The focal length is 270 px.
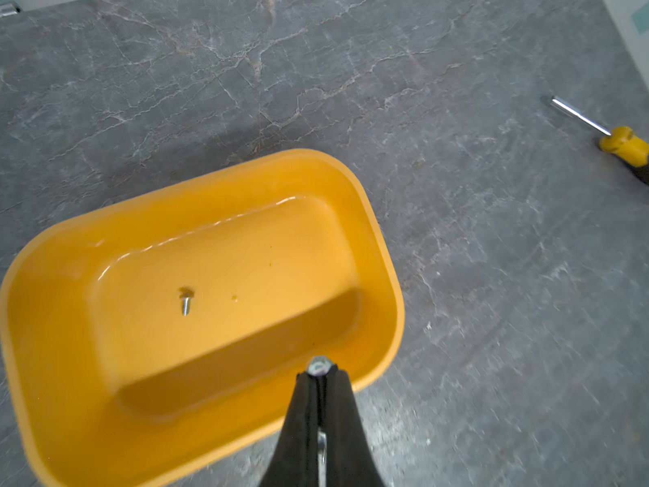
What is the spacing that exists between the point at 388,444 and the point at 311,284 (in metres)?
0.149

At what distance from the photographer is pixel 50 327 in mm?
181

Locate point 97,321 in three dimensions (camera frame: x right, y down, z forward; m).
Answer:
(-0.186, 0.059, 0.219)

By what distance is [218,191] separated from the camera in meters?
0.203

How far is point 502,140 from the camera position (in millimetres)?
304

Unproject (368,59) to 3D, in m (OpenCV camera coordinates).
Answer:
(0.047, -0.188, 0.292)

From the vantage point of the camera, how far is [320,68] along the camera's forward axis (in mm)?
282

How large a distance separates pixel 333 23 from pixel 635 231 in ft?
1.320

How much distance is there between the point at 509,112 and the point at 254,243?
1.027ft

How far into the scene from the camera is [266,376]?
235 millimetres

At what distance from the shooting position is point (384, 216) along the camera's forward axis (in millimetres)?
272

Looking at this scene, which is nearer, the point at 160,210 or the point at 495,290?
the point at 160,210

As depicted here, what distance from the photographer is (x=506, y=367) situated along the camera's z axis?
0.272 meters

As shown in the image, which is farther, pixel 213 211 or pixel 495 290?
pixel 495 290

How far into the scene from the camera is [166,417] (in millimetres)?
220

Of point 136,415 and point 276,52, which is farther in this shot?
point 276,52

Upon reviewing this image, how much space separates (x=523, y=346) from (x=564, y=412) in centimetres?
7.0

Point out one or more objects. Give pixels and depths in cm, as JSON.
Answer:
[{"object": "storage box", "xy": [30, 270], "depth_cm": 16.9}, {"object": "lone screw", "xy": [185, 302], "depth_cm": 23.0}, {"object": "held screw", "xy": [318, 365], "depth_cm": 9.3}]
